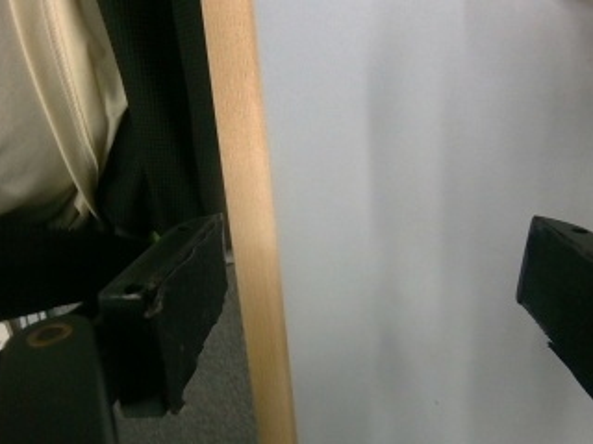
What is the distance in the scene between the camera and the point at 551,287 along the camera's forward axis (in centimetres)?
8.4

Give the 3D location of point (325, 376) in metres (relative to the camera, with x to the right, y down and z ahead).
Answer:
(0.016, 0.084, 0.219)

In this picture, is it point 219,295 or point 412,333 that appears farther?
point 412,333

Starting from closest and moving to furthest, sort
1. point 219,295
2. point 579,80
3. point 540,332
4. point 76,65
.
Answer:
point 219,295 → point 579,80 → point 540,332 → point 76,65

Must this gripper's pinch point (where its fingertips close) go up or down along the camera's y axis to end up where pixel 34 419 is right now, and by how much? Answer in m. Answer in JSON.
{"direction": "down", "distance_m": 0.016}

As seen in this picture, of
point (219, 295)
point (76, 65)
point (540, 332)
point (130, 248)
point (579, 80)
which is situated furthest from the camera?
point (130, 248)

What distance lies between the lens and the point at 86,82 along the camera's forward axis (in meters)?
0.237

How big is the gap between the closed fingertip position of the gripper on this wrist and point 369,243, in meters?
0.086

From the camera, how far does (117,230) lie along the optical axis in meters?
0.312

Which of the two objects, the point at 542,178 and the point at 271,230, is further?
the point at 271,230

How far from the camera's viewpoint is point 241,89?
0.671 feet

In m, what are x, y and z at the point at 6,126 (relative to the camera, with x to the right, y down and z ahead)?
(-0.159, -0.053, 0.236)

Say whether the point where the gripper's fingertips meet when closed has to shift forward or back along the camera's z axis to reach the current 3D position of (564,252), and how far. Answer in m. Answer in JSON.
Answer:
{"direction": "back", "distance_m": 0.031}

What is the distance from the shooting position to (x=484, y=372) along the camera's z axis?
195 millimetres

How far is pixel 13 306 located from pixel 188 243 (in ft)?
0.952

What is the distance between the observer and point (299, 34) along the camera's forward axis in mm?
182

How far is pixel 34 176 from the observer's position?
0.864 feet

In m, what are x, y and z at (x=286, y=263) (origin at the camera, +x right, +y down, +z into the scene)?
(-0.005, 0.021, 0.209)

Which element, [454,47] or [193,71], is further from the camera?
[193,71]

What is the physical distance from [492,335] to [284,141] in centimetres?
13.9

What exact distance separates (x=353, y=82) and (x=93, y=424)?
0.543ft

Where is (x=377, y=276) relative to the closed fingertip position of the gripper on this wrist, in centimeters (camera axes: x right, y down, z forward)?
(2.1, 2.1, 8.7)

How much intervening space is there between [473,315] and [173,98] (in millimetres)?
211

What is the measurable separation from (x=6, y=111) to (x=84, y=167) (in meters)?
0.053

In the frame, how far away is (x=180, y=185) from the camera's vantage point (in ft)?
0.902

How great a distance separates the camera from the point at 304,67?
0.185m

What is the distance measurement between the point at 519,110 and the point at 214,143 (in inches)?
6.89
